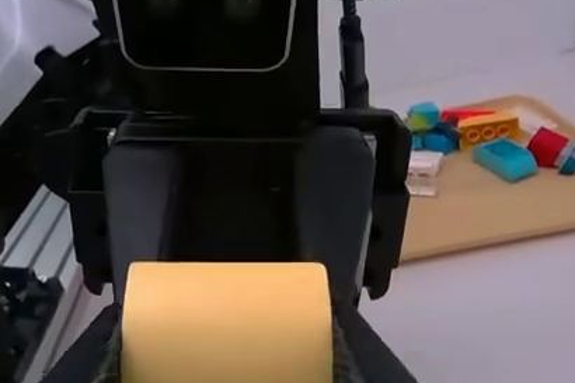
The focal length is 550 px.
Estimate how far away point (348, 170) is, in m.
0.141
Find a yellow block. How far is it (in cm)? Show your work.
Pixel: (226, 343)
Opposite edges: (122, 362), (331, 362)
Span in the image = 331 - 122 = 209 px
True span ≈ 3.0 cm
Distance from the camera = focal length · true span / span in the image = 550 · 3.0 / 209 = 7.9 cm
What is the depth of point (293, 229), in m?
0.127
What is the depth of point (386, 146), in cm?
16.4
